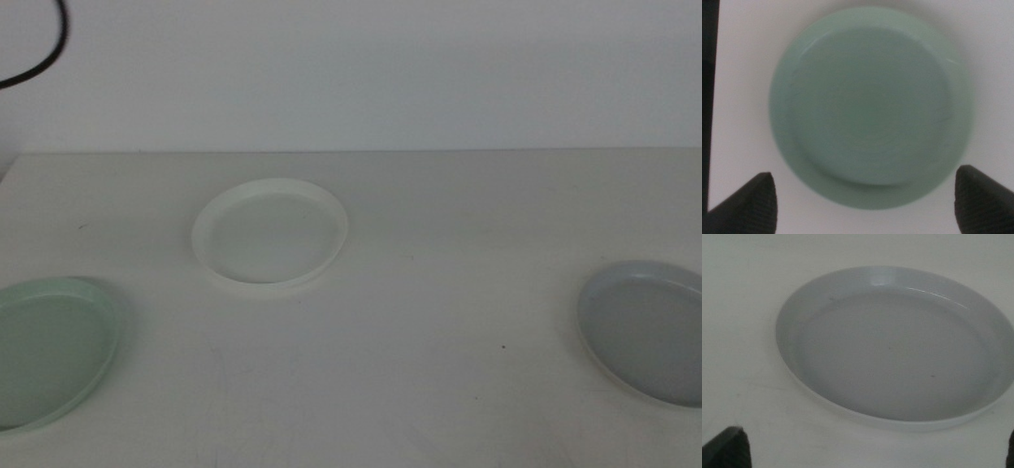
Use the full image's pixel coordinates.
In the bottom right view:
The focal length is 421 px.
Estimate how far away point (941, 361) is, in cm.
31.8
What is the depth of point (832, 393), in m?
0.286
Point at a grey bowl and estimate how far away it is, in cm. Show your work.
Position in the image: (898, 343)
Endpoints: (789, 297), (1006, 391)
Size in pixels = √((1006 − 789)² + (391 − 297)²) = 236 px
True size ≈ 17.8 cm
Depth = focal length × true size ÷ size in pixels = 421 × 17.8 ÷ 236 = 31.8 cm
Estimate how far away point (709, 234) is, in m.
0.453
